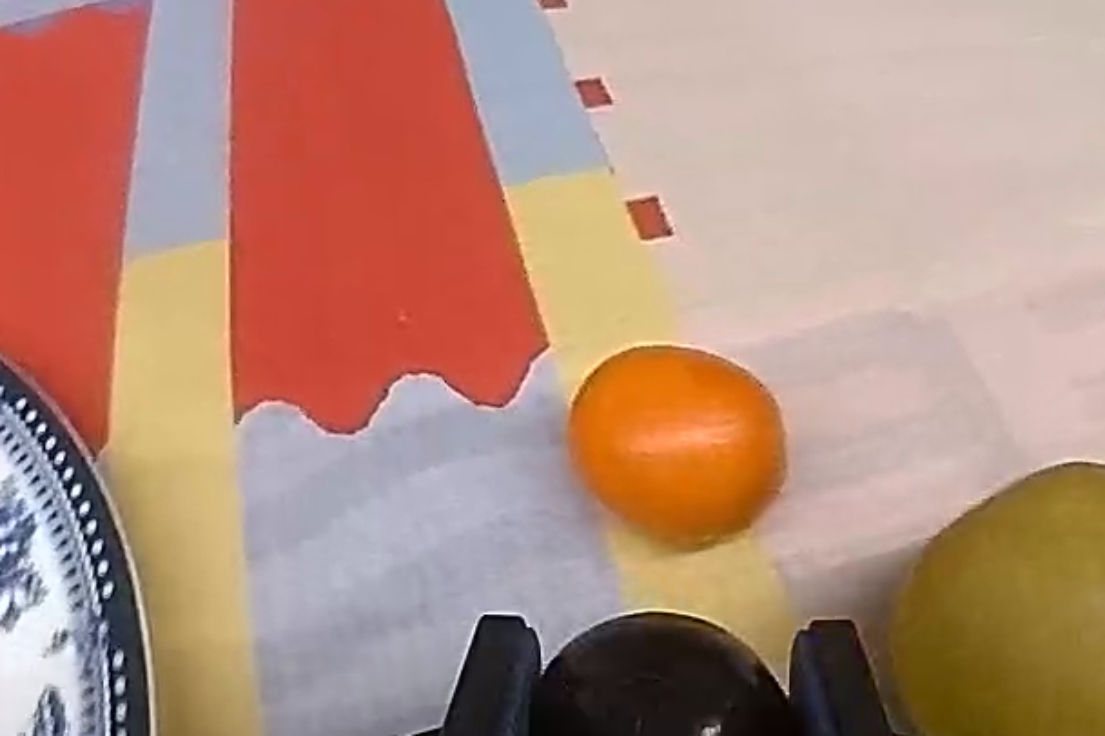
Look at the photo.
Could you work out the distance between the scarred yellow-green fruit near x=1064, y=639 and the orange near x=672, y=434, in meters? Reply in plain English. Somewhere around 0.068 m.
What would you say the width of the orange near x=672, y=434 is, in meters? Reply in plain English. It measures about 0.035 m.
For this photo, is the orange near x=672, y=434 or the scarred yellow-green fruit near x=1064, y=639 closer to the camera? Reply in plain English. Should be the scarred yellow-green fruit.
